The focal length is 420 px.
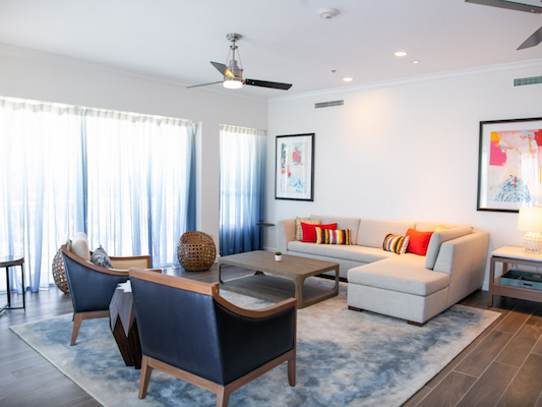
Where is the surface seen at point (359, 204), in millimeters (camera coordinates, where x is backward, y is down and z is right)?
(-6551, 8, 1363)

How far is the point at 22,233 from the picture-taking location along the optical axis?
4971mm

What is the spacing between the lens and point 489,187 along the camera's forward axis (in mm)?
5263

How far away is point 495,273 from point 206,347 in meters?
4.46

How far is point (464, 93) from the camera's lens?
5.46m

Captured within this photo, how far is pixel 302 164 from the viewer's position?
23.6 feet

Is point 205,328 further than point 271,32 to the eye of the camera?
No

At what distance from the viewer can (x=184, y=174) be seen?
6582 millimetres

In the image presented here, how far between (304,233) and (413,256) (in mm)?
1732

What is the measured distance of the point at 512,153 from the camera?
201 inches

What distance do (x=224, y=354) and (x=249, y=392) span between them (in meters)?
0.67

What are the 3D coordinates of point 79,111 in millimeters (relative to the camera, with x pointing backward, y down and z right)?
(-5380, -1169, -2430)

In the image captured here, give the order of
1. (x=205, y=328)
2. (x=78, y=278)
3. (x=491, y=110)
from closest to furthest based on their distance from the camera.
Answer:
(x=205, y=328)
(x=78, y=278)
(x=491, y=110)

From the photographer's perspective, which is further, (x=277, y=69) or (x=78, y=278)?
(x=277, y=69)

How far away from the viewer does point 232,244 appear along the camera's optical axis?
7.32 metres

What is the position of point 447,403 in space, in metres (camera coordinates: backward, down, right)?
(-2.63, 1.23, 1.09)

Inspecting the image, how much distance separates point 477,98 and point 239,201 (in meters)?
3.95

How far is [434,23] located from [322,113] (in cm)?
317

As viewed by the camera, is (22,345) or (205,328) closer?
(205,328)

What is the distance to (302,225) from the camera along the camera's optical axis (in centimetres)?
643

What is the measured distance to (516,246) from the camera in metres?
5.09

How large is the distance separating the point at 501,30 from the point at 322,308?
3183 millimetres

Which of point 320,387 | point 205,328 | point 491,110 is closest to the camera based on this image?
point 205,328
